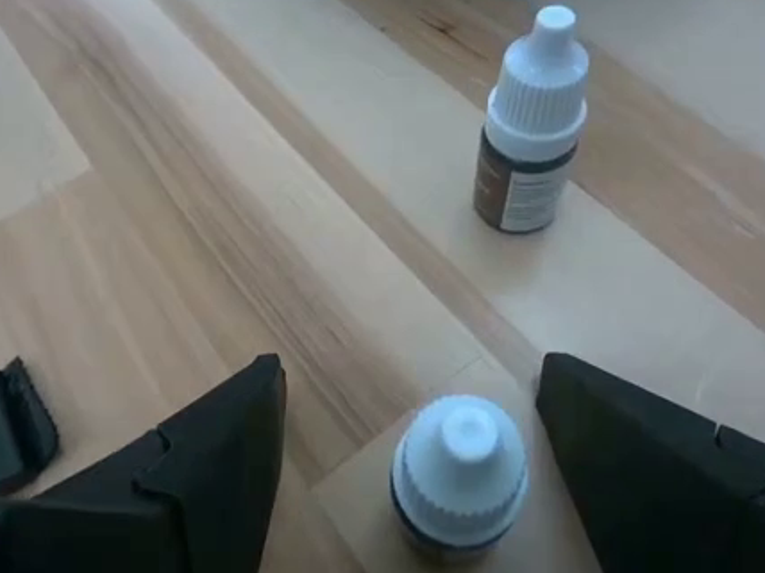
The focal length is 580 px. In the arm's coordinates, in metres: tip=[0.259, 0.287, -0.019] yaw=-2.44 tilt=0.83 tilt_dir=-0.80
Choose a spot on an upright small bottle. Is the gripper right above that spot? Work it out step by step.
Upright small bottle: pixel (458, 470)
Spot straight below the gripper: (416, 384)
Error right in the picture ≈ 0.003 m
Error up in the picture ≈ -0.022 m
Picture right, in the arm's axes = (cos(yaw), sin(yaw)) = (cos(-2.44), sin(-2.44)) = (-0.764, -0.645)
Picture up, in the arm's axes = (-sin(yaw), cos(yaw)) = (0.645, -0.764)
Move = error right × picture right + error up × picture up = 0.003 × (-0.764, -0.645) + (-0.022) × (0.645, -0.764) = (-0.016, 0.015) m
Target = tip + move = (0.259, 0.287) + (-0.016, 0.015) = (0.243, 0.302) m
Distance to move = √((-0.016)² + 0.015²) = 0.022 m
Lined up (within 0.02 m)? 0.022 ≥ 0.02, so no
